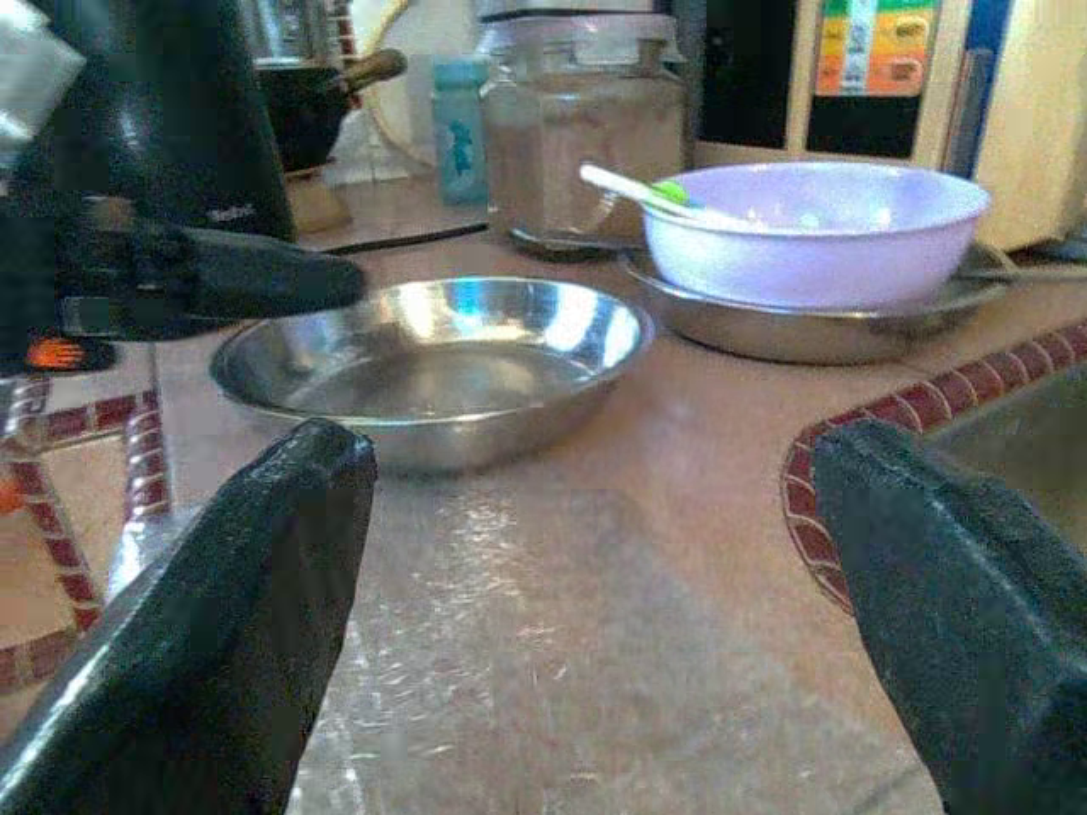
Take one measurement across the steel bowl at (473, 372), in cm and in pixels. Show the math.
Physical span: about 13.3 cm
Opposite edges: (234, 400), (639, 354)
Span in pixels = sqrt((639 - 234)^2 + (400 - 354)^2) = 408 px
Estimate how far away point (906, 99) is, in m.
0.363
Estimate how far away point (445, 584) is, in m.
0.183
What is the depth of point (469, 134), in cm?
64.4
